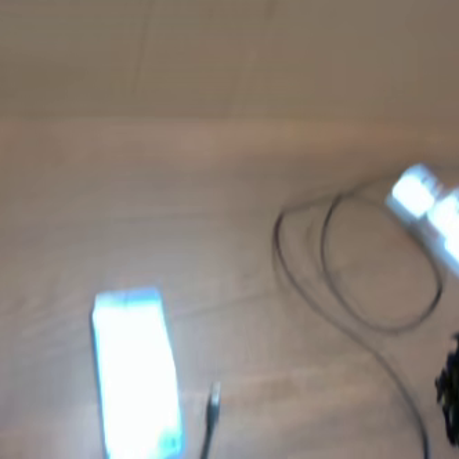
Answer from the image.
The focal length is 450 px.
Seen from the wrist camera, the phone at (136, 375) is offset from the fingertips by 6.5 cm left.
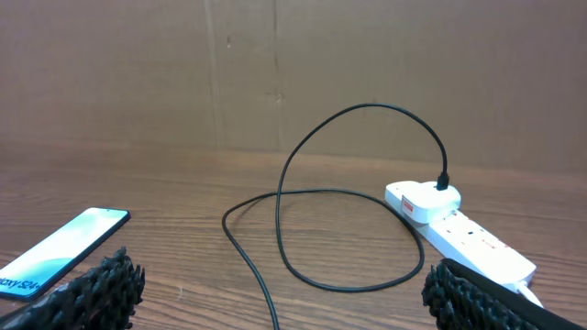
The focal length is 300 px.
Seen from the wrist camera, the phone at (63, 247) is offset from the fingertips by 29.1 cm left.
